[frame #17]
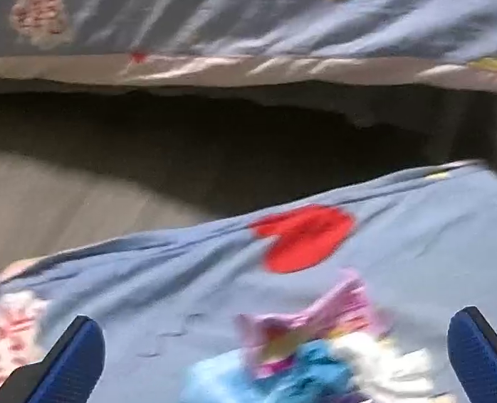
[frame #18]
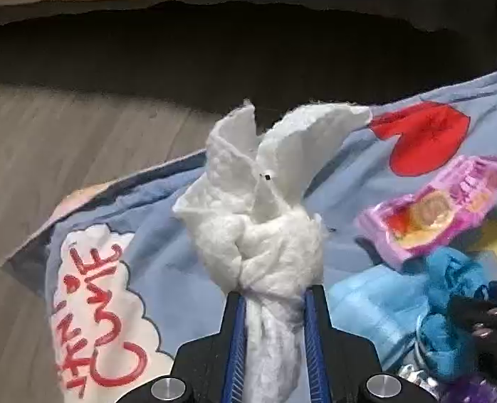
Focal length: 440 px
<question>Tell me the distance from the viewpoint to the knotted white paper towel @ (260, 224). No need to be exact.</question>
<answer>0.12 m</answer>
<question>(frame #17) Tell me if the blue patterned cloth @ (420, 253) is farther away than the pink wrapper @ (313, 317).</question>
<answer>yes</answer>
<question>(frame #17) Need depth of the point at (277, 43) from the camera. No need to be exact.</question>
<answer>0.54 m</answer>
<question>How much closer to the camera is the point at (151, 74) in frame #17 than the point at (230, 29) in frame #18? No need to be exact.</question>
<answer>0.15 m</answer>
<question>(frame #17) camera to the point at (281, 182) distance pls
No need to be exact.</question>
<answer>0.77 m</answer>
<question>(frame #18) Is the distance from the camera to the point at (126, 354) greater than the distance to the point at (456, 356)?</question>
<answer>yes</answer>
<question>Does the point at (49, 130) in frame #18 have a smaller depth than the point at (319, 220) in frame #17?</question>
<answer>no</answer>
